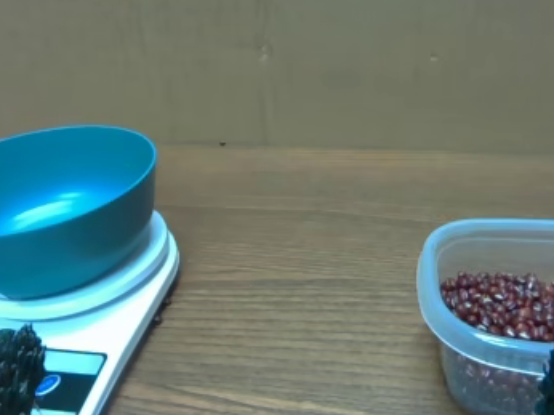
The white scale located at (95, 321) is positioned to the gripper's left.
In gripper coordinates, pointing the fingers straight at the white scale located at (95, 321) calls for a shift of 5.3 in left and 6.4 in down.
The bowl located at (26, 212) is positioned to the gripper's left.
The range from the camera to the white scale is 13.5 in.
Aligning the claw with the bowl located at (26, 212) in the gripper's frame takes 8.9 in left and 5.5 in down.
